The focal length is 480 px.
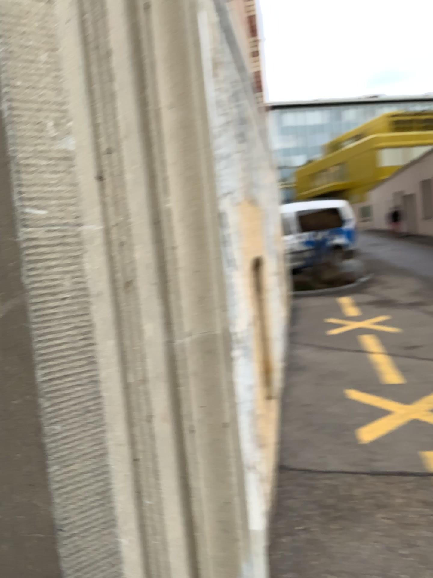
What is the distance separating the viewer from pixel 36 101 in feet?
1.15

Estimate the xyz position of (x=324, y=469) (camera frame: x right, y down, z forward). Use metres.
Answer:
(0.63, 1.07, 2.77)

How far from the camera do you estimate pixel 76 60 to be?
0.39 m

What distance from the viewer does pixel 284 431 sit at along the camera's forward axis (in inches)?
130

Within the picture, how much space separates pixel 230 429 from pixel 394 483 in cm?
242

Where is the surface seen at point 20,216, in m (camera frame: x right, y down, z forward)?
(-0.14, -0.05, 0.34)

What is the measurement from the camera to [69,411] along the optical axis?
36 cm

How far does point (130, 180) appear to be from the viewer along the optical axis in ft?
1.44

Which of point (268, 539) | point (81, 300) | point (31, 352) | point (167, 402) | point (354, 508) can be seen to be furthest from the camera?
point (354, 508)

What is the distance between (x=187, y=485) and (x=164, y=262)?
24 cm

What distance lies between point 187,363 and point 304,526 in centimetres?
209

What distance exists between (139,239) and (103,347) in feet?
0.37

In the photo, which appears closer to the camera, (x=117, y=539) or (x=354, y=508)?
(x=117, y=539)

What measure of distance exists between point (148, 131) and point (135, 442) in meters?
0.30

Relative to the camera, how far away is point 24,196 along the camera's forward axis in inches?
13.6

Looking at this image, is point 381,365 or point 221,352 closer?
point 221,352

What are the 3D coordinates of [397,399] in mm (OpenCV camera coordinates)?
(1387, 893, 3699)

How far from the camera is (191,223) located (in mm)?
526

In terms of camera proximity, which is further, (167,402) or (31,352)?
(167,402)

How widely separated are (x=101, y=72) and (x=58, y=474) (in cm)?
33

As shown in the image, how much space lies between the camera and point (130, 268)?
17.0 inches

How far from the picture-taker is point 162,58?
0.50 metres

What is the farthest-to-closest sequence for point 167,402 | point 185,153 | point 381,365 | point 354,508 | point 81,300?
point 381,365, point 354,508, point 185,153, point 167,402, point 81,300
